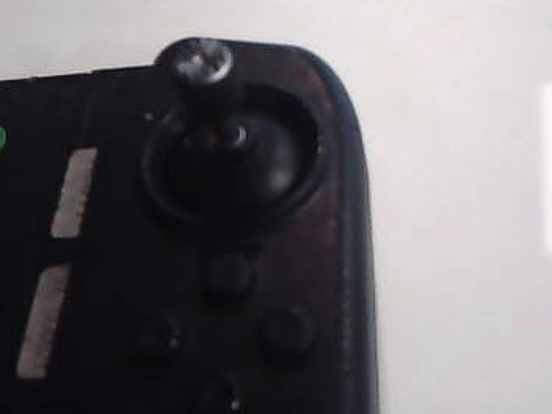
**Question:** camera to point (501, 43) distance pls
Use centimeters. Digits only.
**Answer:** 16.5

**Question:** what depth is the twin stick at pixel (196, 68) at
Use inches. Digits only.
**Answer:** 3.9

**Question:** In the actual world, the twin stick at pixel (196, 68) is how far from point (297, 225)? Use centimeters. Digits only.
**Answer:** 2.6

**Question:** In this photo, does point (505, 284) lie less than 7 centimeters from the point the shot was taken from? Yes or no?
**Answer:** no

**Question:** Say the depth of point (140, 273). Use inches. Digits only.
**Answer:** 4.2

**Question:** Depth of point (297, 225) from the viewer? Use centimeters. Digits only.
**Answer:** 10.5

